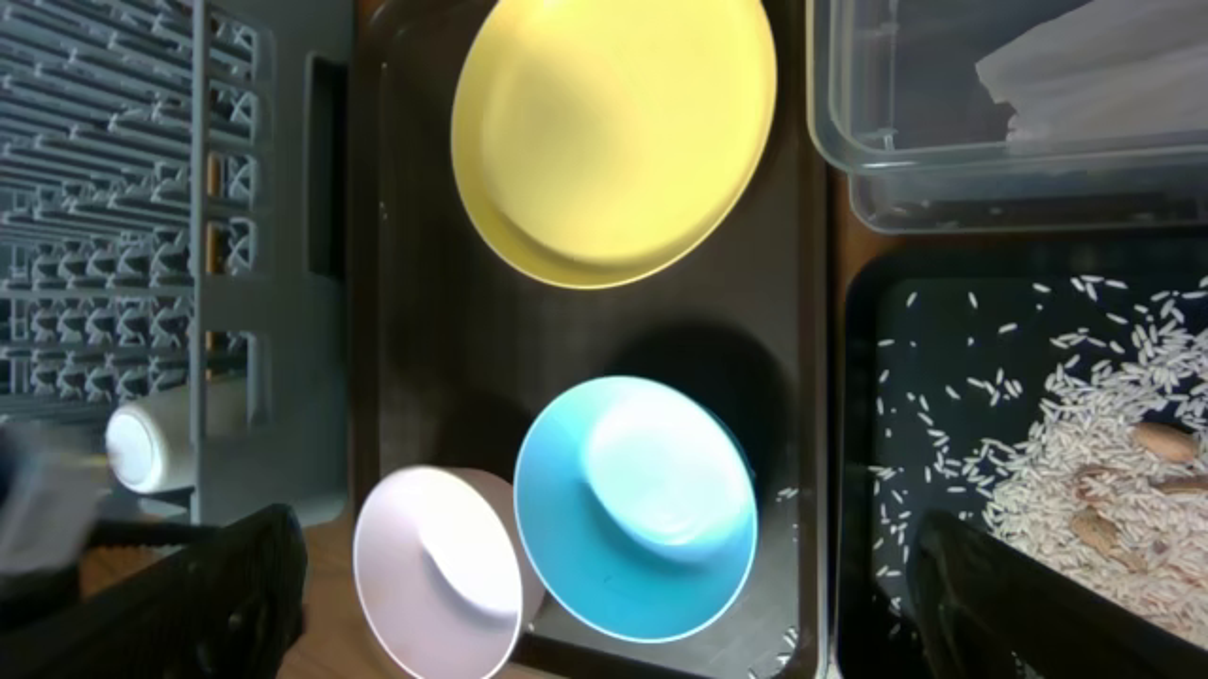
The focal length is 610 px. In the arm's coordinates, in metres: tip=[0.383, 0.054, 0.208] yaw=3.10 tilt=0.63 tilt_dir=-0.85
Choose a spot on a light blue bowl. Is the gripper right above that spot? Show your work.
Light blue bowl: at (635, 496)
Going straight down, the gripper lands at: (807, 418)
Offset right in the image ≈ -0.088 m
Offset up in the image ≈ -0.047 m
Image right, in the arm's axes = (cos(yaw), sin(yaw)) = (cos(3.10), sin(3.10)) = (-0.999, 0.042)
Image up, in the arm's axes = (-sin(yaw), cos(yaw)) = (-0.042, -0.999)
Move = offset right * image right + offset up * image up = -0.088 * (-0.999, 0.042) + (-0.047) * (-0.042, -0.999) = (0.090, 0.043) m
Target = tip + move = (0.383, 0.054) + (0.090, 0.043) = (0.473, 0.097) m
Distance to move = sqrt(0.090^2 + 0.043^2) = 0.100 m
Lined up (within 0.02 m)? 0.100 >= 0.02, so no
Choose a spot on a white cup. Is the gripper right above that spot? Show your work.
White cup: at (450, 593)
Going straight down, the gripper lands at: (807, 418)
Offset right in the image ≈ -0.213 m
Offset up in the image ≈ -0.121 m
Image right, in the arm's axes = (cos(yaw), sin(yaw)) = (cos(3.10), sin(3.10)) = (-0.999, 0.042)
Image up, in the arm's axes = (-sin(yaw), cos(yaw)) = (-0.042, -0.999)
Move = offset right * image right + offset up * image up = -0.213 * (-0.999, 0.042) + (-0.121) * (-0.042, -0.999) = (0.218, 0.112) m
Target = tip + move = (0.383, 0.054) + (0.218, 0.112) = (0.601, 0.166) m
Distance to move = sqrt(0.218^2 + 0.112^2) = 0.245 m
Lined up (within 0.02 m)? 0.245 >= 0.02, so no
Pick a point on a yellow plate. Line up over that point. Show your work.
Yellow plate: at (614, 104)
Going straight down, the gripper lands at: (807, 418)
Offset right in the image ≈ -0.099 m
Offset up in the image ≈ 0.164 m
Image right, in the arm's axes = (cos(yaw), sin(yaw)) = (cos(3.10), sin(3.10)) = (-0.999, 0.042)
Image up, in the arm's axes = (-sin(yaw), cos(yaw)) = (-0.042, -0.999)
Move = offset right * image right + offset up * image up = -0.099 * (-0.999, 0.042) + 0.164 * (-0.042, -0.999) = (0.092, -0.168) m
Target = tip + move = (0.383, 0.054) + (0.092, -0.168) = (0.475, -0.114) m
Distance to move = sqrt(0.092^2 + (-0.168)^2) = 0.192 m
Already lined up (within 0.02 m)? 0.192 >= 0.02, so no
